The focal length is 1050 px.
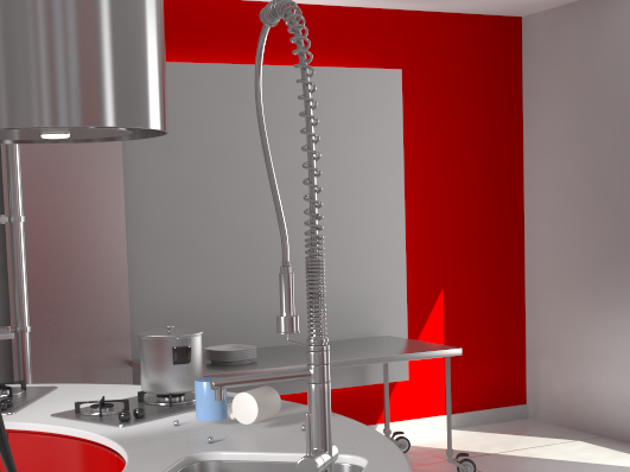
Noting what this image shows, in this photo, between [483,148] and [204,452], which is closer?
[204,452]

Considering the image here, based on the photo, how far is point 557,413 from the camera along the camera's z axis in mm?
6679

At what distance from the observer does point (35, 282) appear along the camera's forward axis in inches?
200

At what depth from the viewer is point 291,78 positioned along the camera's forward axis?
580cm

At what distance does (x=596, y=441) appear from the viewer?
619cm

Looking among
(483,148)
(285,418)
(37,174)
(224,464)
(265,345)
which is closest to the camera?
(224,464)

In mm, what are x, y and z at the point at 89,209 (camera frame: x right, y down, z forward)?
(-1120, -132, 5211)

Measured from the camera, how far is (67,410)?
9.39 ft

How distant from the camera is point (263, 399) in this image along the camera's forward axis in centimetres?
254

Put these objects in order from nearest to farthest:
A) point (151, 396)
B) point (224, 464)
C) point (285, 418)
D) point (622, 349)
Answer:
point (224, 464) < point (285, 418) < point (151, 396) < point (622, 349)

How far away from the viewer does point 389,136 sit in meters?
6.09

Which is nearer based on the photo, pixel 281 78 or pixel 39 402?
pixel 39 402

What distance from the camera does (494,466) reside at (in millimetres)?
5659

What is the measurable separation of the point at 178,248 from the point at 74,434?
9.49ft

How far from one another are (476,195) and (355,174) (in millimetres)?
1097

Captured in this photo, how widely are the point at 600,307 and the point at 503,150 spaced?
1.21 metres

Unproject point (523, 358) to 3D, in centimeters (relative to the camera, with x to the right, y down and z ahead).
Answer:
(137, 81, 693)

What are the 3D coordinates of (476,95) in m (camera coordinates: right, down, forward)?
(1.01, -0.88, 6.73)

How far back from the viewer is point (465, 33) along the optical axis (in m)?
6.69

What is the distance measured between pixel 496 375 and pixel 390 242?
1.35 meters

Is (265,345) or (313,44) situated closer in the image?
(265,345)

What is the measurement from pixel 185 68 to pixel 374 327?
5.94ft

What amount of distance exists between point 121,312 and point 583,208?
2883 millimetres
